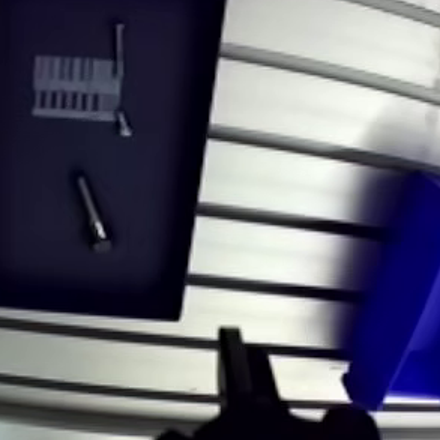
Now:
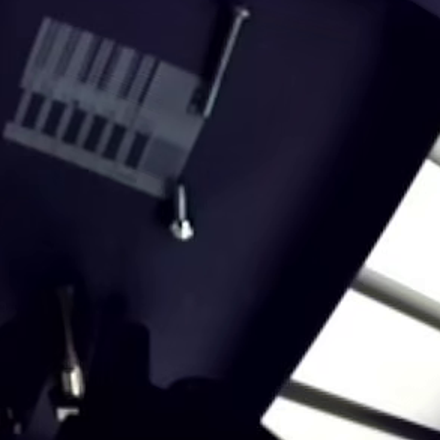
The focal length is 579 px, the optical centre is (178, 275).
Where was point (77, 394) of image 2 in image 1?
[102, 235]
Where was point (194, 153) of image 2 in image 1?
[122, 95]
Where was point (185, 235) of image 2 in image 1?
[127, 133]
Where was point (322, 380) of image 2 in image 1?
[237, 200]
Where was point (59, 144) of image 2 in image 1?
[59, 111]
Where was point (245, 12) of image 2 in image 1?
[121, 26]
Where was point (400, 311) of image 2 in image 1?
[265, 147]
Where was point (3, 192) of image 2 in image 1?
[39, 142]
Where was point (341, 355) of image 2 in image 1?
[242, 182]
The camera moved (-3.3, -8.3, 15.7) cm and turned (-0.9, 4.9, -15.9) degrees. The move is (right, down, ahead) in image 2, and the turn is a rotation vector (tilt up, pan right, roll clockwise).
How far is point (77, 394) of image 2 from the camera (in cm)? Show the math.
In image 1: (102, 235)
Lens distortion: small
Corrected for the turn = (102, 235) rotated by (0.9, -4.9, 15.9) degrees = (67, 199)
Parallax in y = 199 - 394 = -195 px
Pixels from centre = 199 - 275 = -76 px
Depth = (focal length * move down - pixels from centre * move ahead) / parallax = (579 * (-8.3) - (-76) * 15.7) / (-195) = (-4805.7 - (-1193.2)) / (-195) = -3612.5 / (-195) = 18.5 cm
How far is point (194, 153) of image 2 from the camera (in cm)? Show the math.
In image 1: (122, 95)
Lens distortion: too large to triangulate
Depth by eye ≈ 15.5 cm
